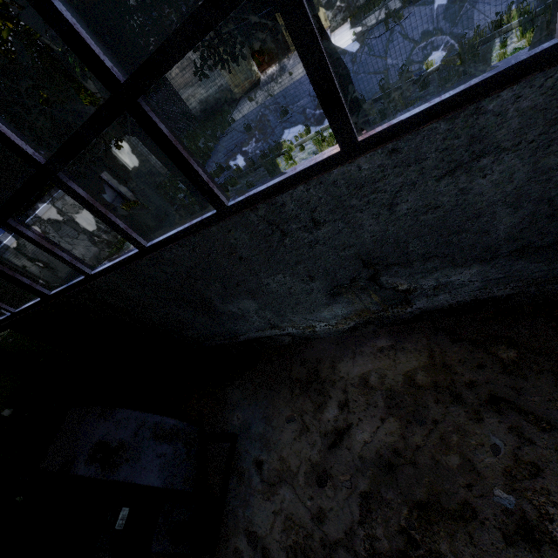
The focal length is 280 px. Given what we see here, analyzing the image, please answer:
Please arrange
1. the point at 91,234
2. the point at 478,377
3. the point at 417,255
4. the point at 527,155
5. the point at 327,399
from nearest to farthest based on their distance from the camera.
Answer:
the point at 527,155 < the point at 417,255 < the point at 478,377 < the point at 327,399 < the point at 91,234

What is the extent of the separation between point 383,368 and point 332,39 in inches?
838

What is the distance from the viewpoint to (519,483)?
2490 millimetres

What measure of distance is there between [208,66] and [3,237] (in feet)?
49.9

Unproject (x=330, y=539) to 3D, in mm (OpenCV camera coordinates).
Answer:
(550, 2758, 2957)

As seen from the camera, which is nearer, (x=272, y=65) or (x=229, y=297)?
(x=229, y=297)

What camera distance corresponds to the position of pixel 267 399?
439 centimetres

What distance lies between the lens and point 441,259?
2.89 meters

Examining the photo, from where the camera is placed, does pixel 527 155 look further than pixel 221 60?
No

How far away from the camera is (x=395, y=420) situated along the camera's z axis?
3.29 m

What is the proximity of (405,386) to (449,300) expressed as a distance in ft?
3.89

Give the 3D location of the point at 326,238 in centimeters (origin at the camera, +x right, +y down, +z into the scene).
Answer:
(49, -42, 287)

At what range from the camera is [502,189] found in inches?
88.1

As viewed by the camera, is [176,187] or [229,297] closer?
[229,297]

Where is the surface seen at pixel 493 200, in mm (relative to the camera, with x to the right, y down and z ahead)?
(1789, -650, 2322)

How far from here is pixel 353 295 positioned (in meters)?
3.54

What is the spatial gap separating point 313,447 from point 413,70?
35.6ft

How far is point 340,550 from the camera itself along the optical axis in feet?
9.39

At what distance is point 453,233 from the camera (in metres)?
2.62

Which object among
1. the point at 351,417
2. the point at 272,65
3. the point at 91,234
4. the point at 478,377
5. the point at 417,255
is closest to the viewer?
the point at 417,255

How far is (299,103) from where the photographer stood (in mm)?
13180

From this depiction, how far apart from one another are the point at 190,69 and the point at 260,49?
793 inches

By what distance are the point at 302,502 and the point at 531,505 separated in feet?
7.22
